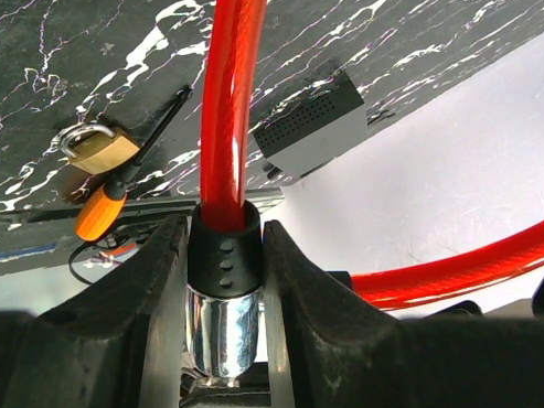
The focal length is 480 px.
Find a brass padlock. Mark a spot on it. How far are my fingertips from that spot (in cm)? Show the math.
Where the fingertips would meet: pixel (224, 225), depth ≈ 14.9 cm
Brass padlock: pixel (105, 148), depth ≈ 29.2 cm
Forward = object depth − fingertip depth = 29.2 − 14.9 = 14.3 cm
Right of the fingertips ≈ -7.5 cm
Down from the fingertips ≈ -3.0 cm
Distance = √(forward² + right² + down²) = √(14.3² + (-7.5)² + (-3.0)²) = 16.4 cm
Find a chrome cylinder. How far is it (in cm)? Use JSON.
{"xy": [222, 319], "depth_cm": 13.9}
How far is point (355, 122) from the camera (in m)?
0.46
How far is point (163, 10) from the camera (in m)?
0.21
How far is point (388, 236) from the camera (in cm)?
72.9
